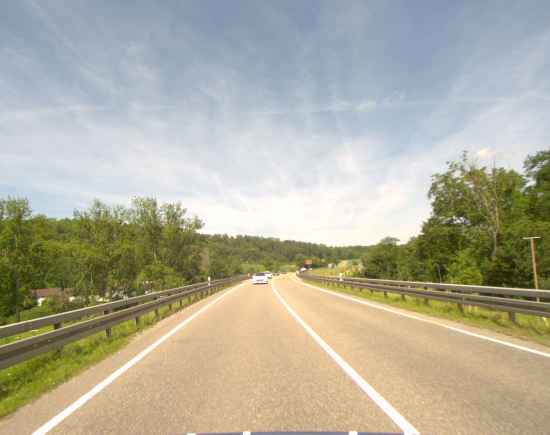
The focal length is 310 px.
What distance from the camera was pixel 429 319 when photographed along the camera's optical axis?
10.1 meters

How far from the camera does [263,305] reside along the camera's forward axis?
49.2ft

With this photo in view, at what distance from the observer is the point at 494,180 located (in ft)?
147

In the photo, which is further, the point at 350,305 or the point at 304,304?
the point at 304,304

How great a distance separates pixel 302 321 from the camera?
10077mm

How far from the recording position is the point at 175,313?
1247 cm

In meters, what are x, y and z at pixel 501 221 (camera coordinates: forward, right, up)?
(39.14, 25.59, -0.86)

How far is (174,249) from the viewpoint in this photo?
61282 millimetres

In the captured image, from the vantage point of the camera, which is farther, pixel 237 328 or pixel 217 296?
pixel 217 296

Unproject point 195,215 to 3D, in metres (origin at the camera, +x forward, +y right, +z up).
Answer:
(64.24, -16.51, 0.26)

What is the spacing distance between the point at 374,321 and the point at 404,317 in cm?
134

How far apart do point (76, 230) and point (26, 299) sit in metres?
15.1

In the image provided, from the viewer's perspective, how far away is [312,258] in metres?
52.7

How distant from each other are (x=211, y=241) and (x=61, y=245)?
91.1ft

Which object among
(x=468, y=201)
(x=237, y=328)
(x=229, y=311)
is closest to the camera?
(x=237, y=328)

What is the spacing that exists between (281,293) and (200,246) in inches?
1703

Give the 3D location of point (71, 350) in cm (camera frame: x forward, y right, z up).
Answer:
(498, -365, -233)

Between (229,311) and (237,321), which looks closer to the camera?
(237,321)

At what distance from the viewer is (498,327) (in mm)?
8239

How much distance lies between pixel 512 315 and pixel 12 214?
68.8 metres

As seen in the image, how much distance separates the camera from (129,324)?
30.1 feet

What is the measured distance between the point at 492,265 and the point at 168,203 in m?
49.9

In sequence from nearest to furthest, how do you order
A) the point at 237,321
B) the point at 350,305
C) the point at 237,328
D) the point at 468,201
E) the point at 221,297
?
the point at 237,328
the point at 237,321
the point at 350,305
the point at 221,297
the point at 468,201
